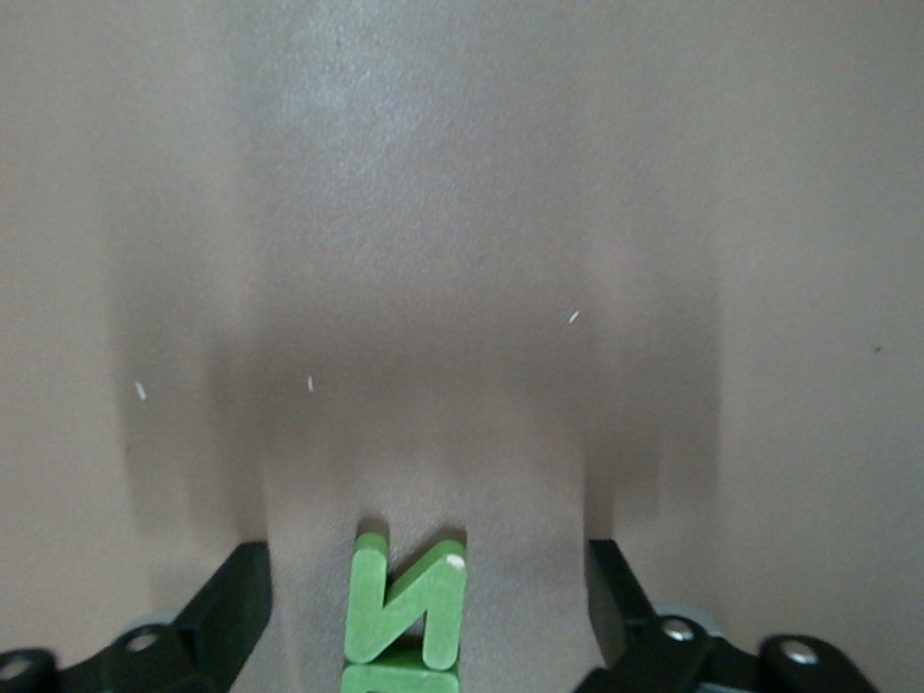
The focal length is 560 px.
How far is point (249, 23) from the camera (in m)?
0.127
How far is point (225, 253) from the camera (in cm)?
13.4
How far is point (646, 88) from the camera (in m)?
0.133
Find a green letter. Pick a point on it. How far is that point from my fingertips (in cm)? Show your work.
Where the fingertips would meet: at (428, 552), depth ≈ 16.4 cm
Green letter: at (430, 588), depth ≈ 14.0 cm
Ahead = object depth − fingertip depth = 14.0 − 16.4 = -2.4 cm
Right of the fingertips ≈ 0.2 cm
Down from the fingertips ≈ 0.1 cm
Straight-line distance = √(ahead² + right² + down²) = √((-2.4)² + 0.2² + 0.1²) = 2.4 cm
